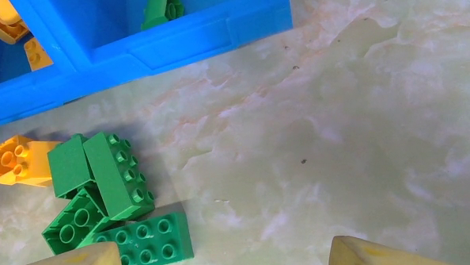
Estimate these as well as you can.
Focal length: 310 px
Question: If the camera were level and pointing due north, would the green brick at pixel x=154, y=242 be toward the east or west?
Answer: west

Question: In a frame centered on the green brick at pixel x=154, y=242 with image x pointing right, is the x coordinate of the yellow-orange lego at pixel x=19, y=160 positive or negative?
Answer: negative

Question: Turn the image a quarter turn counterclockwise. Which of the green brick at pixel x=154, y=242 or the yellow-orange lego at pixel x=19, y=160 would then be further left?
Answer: the yellow-orange lego

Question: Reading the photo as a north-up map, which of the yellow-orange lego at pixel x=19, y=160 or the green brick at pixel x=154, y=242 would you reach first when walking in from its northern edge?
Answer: the yellow-orange lego

